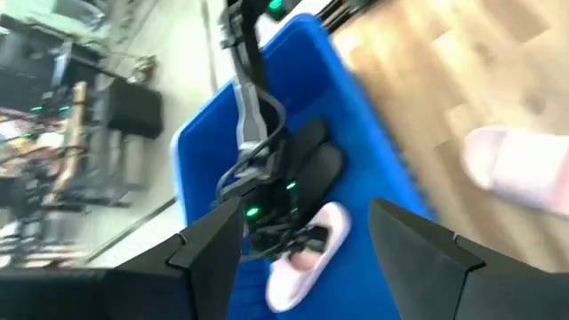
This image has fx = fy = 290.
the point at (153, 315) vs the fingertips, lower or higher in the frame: lower
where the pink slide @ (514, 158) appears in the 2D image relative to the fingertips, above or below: above
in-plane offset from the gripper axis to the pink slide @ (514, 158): 30 centimeters to the right, then 7 centimeters down
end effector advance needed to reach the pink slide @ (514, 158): 27 centimeters
